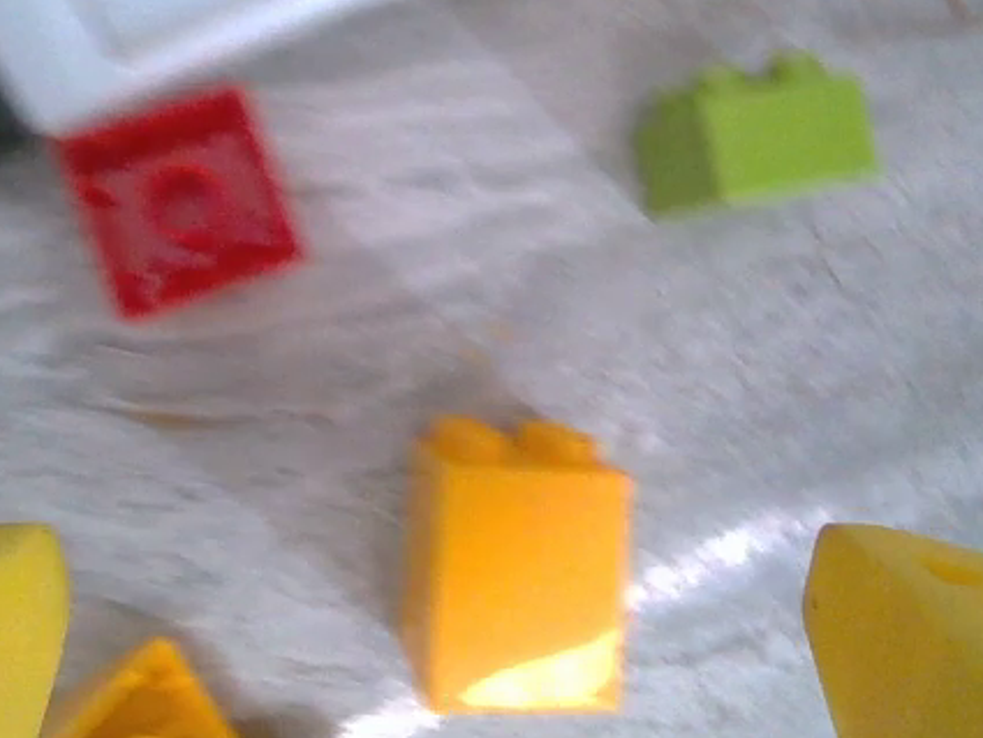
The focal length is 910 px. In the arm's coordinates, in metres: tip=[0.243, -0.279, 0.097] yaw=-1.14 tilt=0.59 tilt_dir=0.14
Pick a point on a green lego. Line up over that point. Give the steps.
Green lego: pixel (732, 139)
Where the gripper would land: (355, 470)
Error right in the image ≈ 0.062 m
Error up in the image ≈ 0.058 m
Image right, in the arm's axes = (cos(yaw), sin(yaw)) = (cos(-1.14), sin(-1.14)) = (0.418, -0.909)
Image up, in the arm's axes = (-sin(yaw), cos(yaw)) = (0.909, 0.418)
Move = error right * image right + error up * image up = 0.062 * (0.418, -0.909) + 0.058 * (0.909, 0.418) = (0.079, -0.032) m
Target = tip + move = (0.243, -0.279) + (0.079, -0.032) = (0.322, -0.311) m
Distance to move = sqrt(0.079^2 + (-0.032)^2) = 0.085 m
Lined up to begin with (within 0.02 m)? 0.085 >= 0.02, so no
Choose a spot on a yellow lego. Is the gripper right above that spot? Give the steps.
Yellow lego: pixel (516, 524)
Where the gripper would land: (355, 470)
Error right in the image ≈ 0.023 m
Error up in the image ≈ -0.006 m
Image right, in the arm's axes = (cos(yaw), sin(yaw)) = (cos(-1.14), sin(-1.14)) = (0.418, -0.909)
Image up, in the arm's axes = (-sin(yaw), cos(yaw)) = (0.909, 0.418)
Move = error right * image right + error up * image up = 0.023 * (0.418, -0.909) + (-0.006) * (0.909, 0.418) = (0.004, -0.023) m
Target = tip + move = (0.243, -0.279) + (0.004, -0.023) = (0.247, -0.302) m
Distance to move = sqrt(0.004^2 + (-0.023)^2) = 0.023 m
Lined up (within 0.02 m)? 0.023 >= 0.02, so no
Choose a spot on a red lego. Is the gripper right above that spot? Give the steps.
Red lego: pixel (176, 193)
Where the gripper would land: (355, 470)
Error right in the image ≈ -0.032 m
Error up in the image ≈ 0.048 m
Image right, in the arm's axes = (cos(yaw), sin(yaw)) = (cos(-1.14), sin(-1.14)) = (0.418, -0.909)
Image up, in the arm's axes = (-sin(yaw), cos(yaw)) = (0.909, 0.418)
Move = error right * image right + error up * image up = -0.032 * (0.418, -0.909) + 0.048 * (0.909, 0.418) = (0.030, 0.049) m
Target = tip + move = (0.243, -0.279) + (0.030, 0.049) = (0.273, -0.230) m
Distance to move = sqrt(0.030^2 + 0.049^2) = 0.057 m
Lined up (within 0.02 m)? 0.057 >= 0.02, so no
